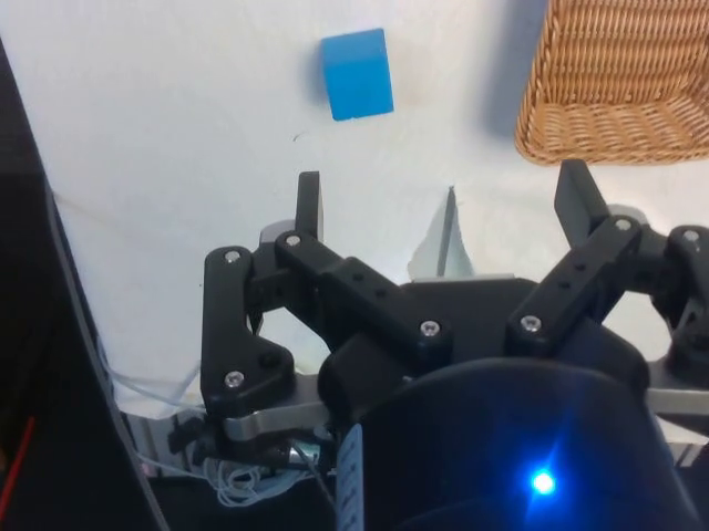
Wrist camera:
### From where this photo was taken, how far away is the blue cube?
About 516 mm

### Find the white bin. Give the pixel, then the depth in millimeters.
Not found

### Give me the direct distance from the point at (x=464, y=32) to the point at (x=404, y=41).
About 49 mm

### Give me the depth of the point at (x=393, y=267).
About 715 mm

### Where in the image do you see the basket, and how far from the camera (in millimeters)?
(x=622, y=77), 567 mm

